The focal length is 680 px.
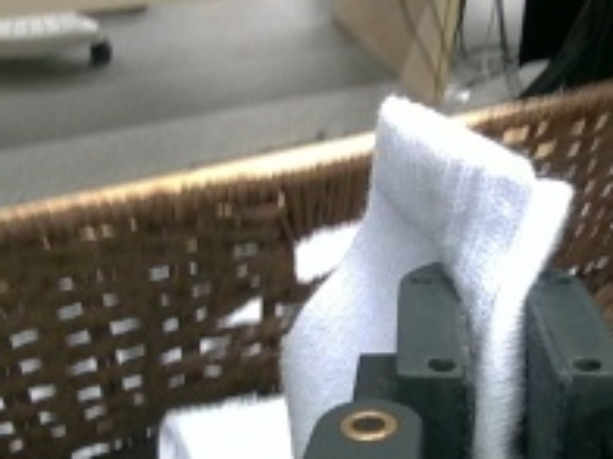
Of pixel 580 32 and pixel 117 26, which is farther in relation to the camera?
pixel 117 26

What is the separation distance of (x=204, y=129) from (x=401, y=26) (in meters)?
0.567

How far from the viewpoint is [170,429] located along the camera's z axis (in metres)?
0.229

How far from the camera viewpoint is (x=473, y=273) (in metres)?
0.099

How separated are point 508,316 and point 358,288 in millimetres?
43

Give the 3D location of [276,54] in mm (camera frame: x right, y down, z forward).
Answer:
(-72, -477, 1940)

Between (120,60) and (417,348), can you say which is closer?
(417,348)

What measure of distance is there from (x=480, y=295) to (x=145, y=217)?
0.456 feet

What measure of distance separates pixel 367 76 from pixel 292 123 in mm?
319

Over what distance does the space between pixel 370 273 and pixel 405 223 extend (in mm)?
12

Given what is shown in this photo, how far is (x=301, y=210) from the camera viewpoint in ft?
0.770

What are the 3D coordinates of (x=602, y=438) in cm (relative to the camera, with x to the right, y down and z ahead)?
(3.4, 2.4, 7.3)

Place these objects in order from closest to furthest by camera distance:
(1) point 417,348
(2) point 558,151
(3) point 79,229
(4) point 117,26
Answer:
1. (1) point 417,348
2. (3) point 79,229
3. (2) point 558,151
4. (4) point 117,26

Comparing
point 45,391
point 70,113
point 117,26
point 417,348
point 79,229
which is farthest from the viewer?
point 117,26

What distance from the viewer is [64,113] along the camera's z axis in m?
1.676

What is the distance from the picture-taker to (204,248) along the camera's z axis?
0.228m

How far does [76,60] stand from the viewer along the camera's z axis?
6.188 feet

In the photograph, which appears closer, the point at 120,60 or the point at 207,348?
the point at 207,348

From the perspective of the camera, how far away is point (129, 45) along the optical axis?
6.422ft

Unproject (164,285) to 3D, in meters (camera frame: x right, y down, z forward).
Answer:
(-0.045, 0.019, 0.229)

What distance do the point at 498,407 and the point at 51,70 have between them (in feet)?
6.277

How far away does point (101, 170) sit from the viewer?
150.9 cm

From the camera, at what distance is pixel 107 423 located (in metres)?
0.248
